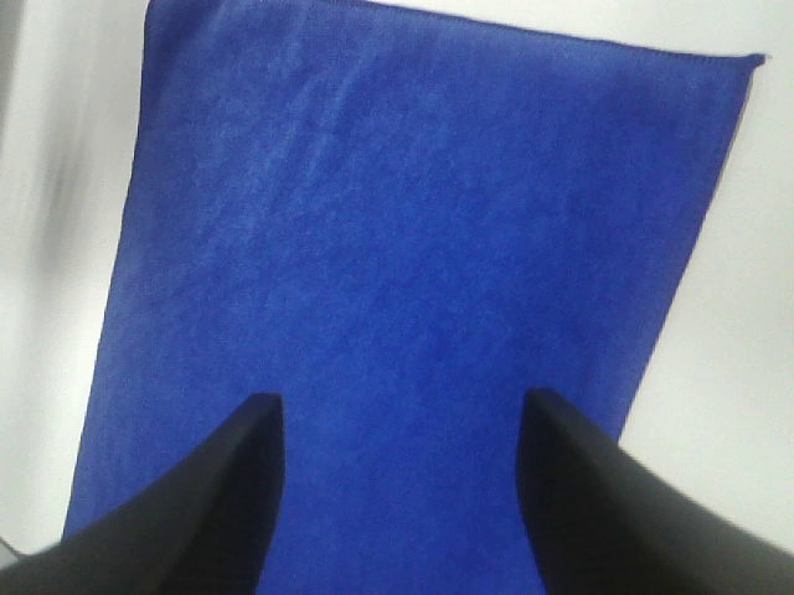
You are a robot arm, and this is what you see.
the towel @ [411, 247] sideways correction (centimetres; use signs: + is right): +1.2
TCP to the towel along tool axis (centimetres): 20.8
